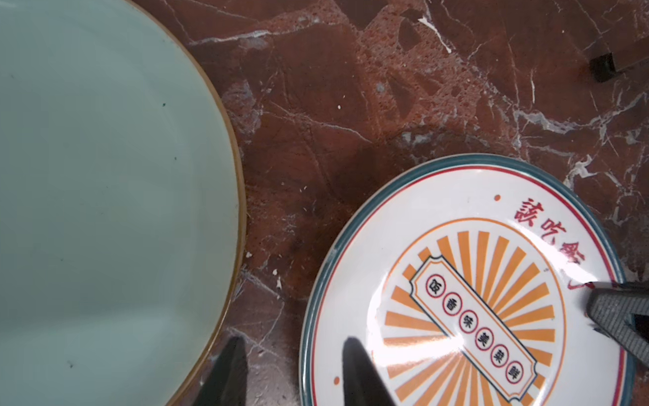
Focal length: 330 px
(1) hey which is further back, the point at 28,344 or the orange sunburst at 467,310
Solution: The orange sunburst at 467,310
(2) Could you figure out which of the point at 439,247 and the pale green plate at 32,182 is farther away?
Solution: The point at 439,247
(3) how far away is the point at 35,286 from the camera in this shot
Measure in cm.
Solution: 13.4 centimetres
(4) Is the point at 42,226 nearer to the point the photo was taken from than the point at 556,218?
Solution: Yep
(5) Tell me how far it is between the point at 35,286 and the pale green plate at 32,182. Measure in cm.
Solution: 4.1 centimetres
(6) Camera distance of the point at 305,369? Measure in cm.
Solution: 15.1 centimetres
(7) Distance of the point at 473,92 from camera < 30 centimetres?
Solution: Yep
